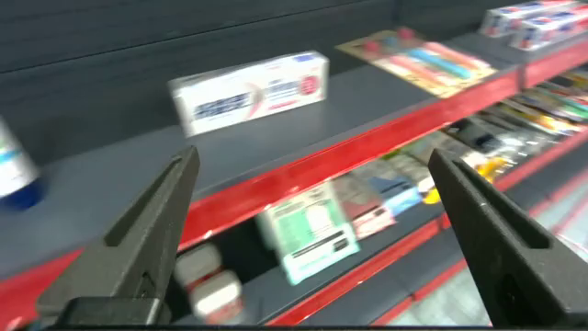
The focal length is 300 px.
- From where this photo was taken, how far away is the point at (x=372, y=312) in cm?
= 101.2
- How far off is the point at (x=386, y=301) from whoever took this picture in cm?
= 103.4
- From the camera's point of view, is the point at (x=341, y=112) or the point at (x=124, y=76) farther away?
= point at (x=124, y=76)
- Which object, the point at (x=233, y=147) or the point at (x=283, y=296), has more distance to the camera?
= point at (x=283, y=296)
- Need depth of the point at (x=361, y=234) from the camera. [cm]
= 73.3
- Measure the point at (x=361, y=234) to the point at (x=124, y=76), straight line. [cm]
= 59.4
